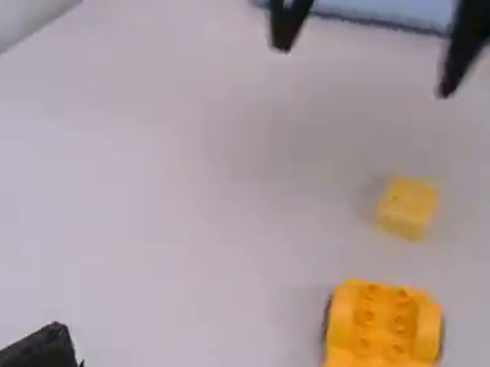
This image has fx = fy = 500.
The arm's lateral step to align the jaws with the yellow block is 0.057 meters to the right.
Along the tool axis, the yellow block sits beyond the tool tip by 0.203 meters.
